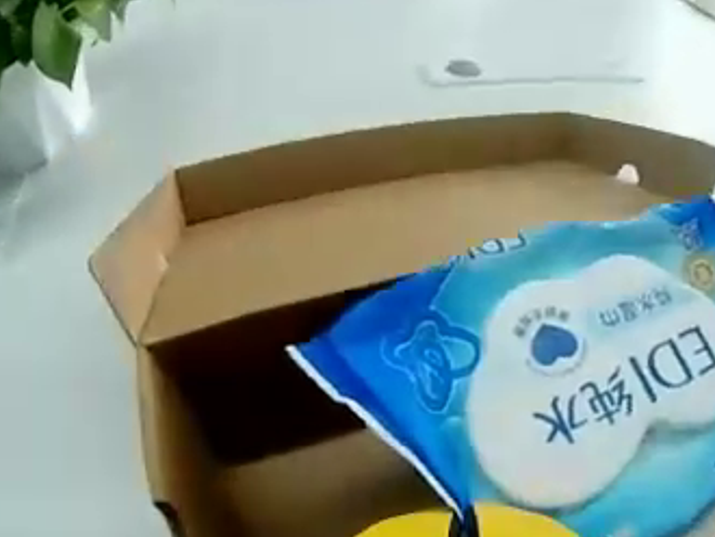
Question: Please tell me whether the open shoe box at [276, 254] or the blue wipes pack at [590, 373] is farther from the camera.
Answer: The open shoe box lies farther out.

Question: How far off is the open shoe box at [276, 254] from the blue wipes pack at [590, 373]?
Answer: Somewhere around 6.1 inches.

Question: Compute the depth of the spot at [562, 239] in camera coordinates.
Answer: It's 6.0 inches away.

